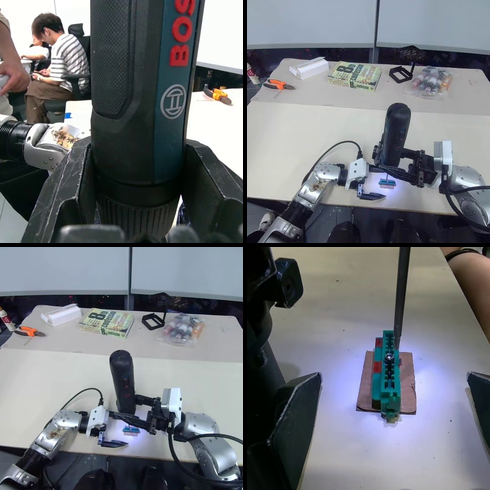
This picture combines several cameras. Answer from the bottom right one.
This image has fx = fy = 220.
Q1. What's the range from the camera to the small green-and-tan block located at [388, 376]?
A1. roughly 9.6 cm

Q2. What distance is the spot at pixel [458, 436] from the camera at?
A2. roughly 9.2 cm

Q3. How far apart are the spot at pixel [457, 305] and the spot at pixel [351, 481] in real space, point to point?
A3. roughly 15.0 cm

